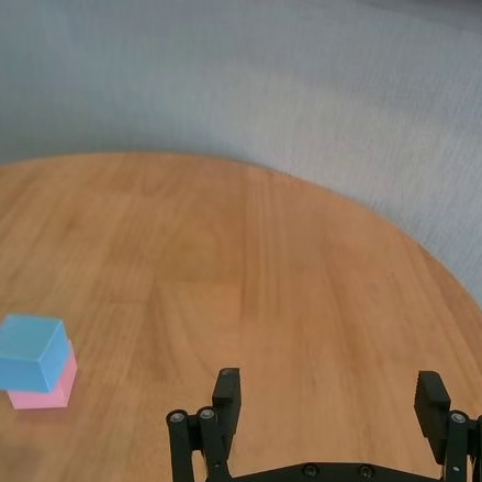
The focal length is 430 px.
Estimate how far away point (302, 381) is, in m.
0.316
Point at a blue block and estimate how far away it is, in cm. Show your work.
Pixel: (26, 356)
Opposite edges: (23, 390), (28, 317)
Apparent size = √((28 - 23)² + (390 - 317)²) = 73 px
Actual size ≈ 4.0 cm
Distance from the camera = focal length · actual size / apparent size = 430 · 4.0 / 73 = 23.6 cm
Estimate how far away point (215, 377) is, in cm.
30.8
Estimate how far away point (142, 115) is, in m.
0.619
